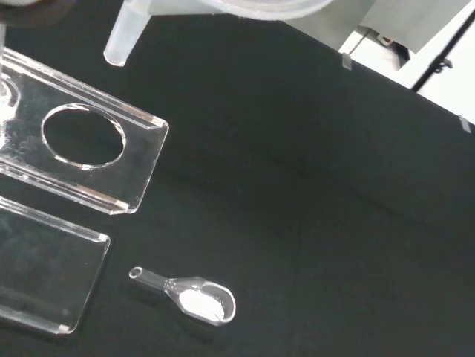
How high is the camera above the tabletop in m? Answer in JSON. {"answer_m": 0.396}
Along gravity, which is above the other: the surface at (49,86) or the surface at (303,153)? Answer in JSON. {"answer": "surface at (49,86)"}
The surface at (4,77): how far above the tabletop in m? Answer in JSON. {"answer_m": 0.192}
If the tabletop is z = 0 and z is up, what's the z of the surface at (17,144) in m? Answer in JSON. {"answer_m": 0.183}
